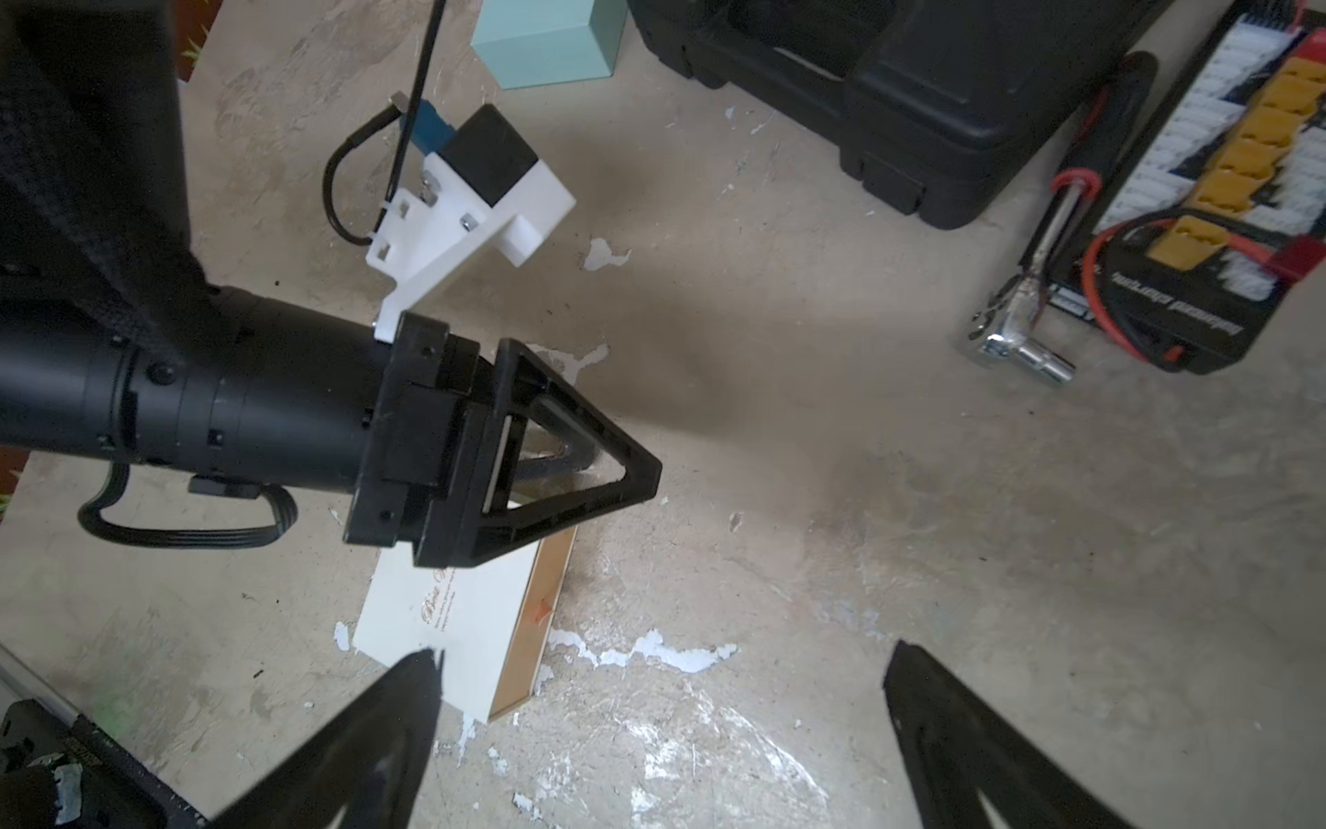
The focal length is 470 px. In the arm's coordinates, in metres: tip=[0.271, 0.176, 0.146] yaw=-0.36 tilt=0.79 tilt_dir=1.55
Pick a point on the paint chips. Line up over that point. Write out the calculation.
Paint chips: at (648, 649)
Where the gripper would land: (752, 607)
Error right in the image ≈ -0.051 m
Error up in the image ≈ -0.020 m
Image right, in the arm's axes = (cos(yaw), sin(yaw)) = (cos(-0.36), sin(-0.36)) = (0.936, -0.352)
Image up, in the arm's axes = (-sin(yaw), cos(yaw)) = (0.352, 0.936)
Move = error right × image right + error up × image up = -0.051 × (0.936, -0.352) + (-0.020) × (0.352, 0.936) = (-0.055, -0.001) m
Goal = tip + move = (0.271, 0.176) + (-0.055, -0.001) = (0.216, 0.175) m
Length of the move = √((-0.055)² + (-0.001)²) = 0.055 m
Lined up before moving (within 0.02 m)? 0.055 ≥ 0.02, so no
